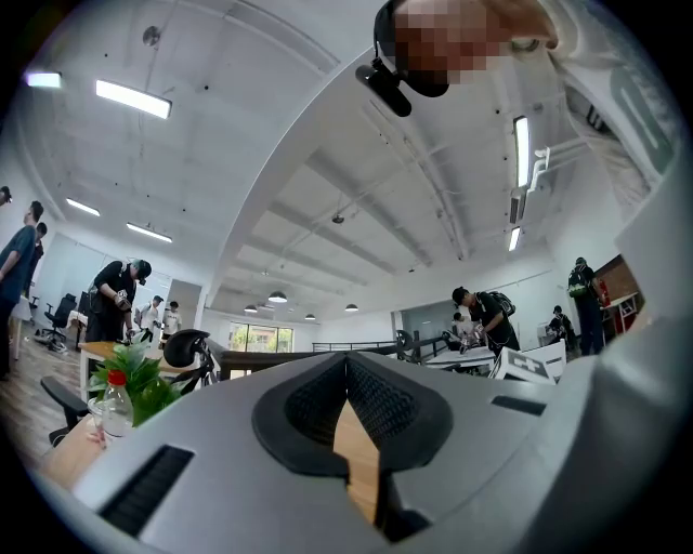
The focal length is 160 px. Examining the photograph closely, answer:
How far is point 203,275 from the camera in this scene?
400.9cm

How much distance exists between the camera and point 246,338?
6448mm

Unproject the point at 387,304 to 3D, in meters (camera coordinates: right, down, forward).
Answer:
(1.674, 1.205, 6.479)

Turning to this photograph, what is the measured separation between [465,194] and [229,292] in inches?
350.62

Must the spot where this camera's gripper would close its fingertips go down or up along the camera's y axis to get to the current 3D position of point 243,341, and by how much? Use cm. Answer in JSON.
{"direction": "down", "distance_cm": 292.5}

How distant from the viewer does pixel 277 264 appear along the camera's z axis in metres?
5.51

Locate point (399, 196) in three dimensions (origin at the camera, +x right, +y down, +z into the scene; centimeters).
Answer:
(108.0, -160.6, 305.6)

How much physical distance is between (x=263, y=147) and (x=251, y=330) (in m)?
7.12

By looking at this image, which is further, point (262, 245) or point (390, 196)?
point (262, 245)

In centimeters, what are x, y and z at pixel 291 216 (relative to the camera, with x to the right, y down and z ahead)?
(-124.4, -134.2, 354.8)

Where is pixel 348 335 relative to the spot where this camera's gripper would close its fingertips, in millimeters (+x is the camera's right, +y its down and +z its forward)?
(93, 2745, 7111)

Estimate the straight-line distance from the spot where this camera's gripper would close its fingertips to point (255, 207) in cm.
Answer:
162.8

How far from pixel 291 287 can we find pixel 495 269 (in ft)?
25.39

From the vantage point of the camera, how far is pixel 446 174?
7.602 ft

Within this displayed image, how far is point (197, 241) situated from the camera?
156.42 inches

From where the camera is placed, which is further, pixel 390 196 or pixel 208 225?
pixel 208 225

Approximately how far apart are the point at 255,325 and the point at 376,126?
800.4 cm

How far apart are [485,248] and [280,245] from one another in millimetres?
6534

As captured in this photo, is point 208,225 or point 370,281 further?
point 370,281

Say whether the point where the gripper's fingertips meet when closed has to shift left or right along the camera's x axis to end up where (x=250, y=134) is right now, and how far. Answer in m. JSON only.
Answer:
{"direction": "left", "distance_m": 1.456}

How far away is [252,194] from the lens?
1.19 m

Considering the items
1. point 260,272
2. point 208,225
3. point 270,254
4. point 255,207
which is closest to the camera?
point 255,207

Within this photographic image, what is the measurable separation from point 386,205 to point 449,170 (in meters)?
1.43

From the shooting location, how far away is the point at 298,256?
514.3 cm

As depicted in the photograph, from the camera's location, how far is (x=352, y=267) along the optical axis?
6084 millimetres

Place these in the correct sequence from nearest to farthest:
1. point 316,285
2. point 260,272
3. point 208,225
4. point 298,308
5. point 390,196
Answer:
point 390,196 < point 208,225 < point 260,272 < point 316,285 < point 298,308

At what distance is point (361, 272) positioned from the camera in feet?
21.06
